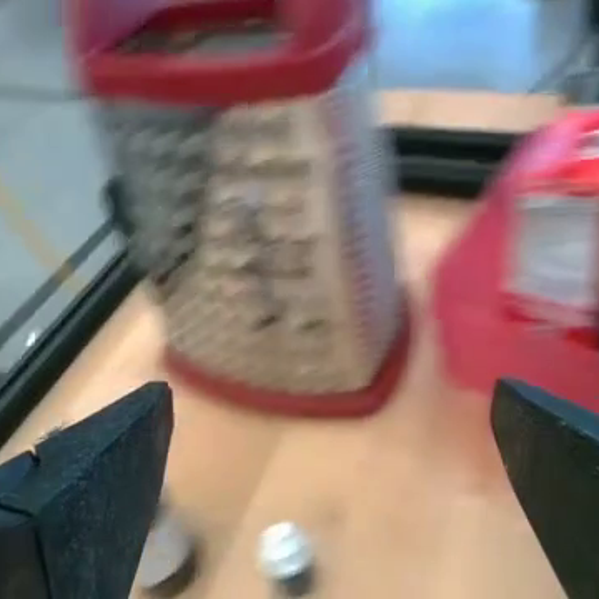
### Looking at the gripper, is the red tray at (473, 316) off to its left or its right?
Right

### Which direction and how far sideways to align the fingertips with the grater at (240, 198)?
Left: 0.027 meters

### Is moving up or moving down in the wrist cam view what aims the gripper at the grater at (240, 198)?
Up

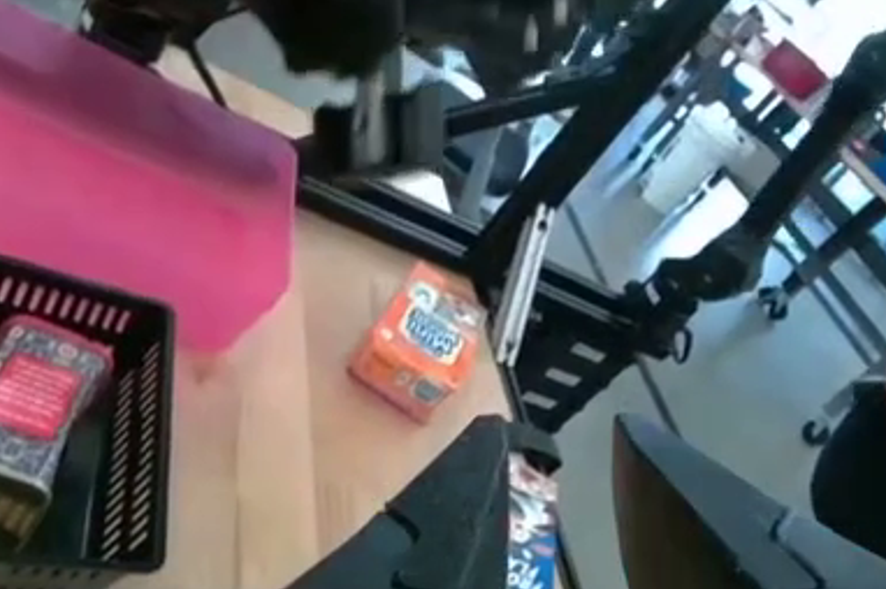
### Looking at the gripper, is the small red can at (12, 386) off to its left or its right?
Left

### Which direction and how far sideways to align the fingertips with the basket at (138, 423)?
Left: 0.175 meters

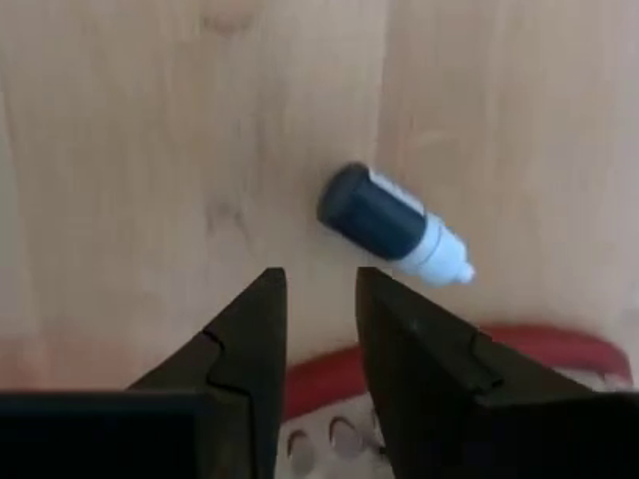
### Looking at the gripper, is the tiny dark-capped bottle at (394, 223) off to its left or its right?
Right

